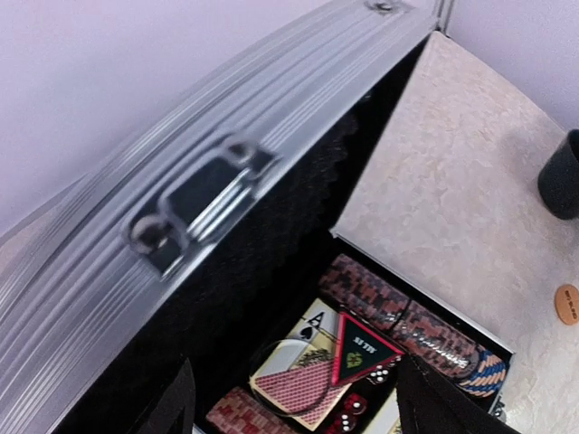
Query: What is the depth gap between the gripper fingertips and the dark mug, along the approach direction only? Answer in cm. Format: JSON
Result: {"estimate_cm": 21.3}
Query: How much more forward travel do the fingers need to be level with the black triangle? Answer in cm. Format: JSON
Result: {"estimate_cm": 9.9}
Query: Which way, and how far, should the hand shift sideways to be centered on the black triangle? Answer in cm. Format: JSON Positive means right.
Result: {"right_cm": 5.6}
Query: what sideways move puts the gripper in line with the dark mug? Answer in cm. Format: JSON Use signs: + is right.
Result: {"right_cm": 32.1}
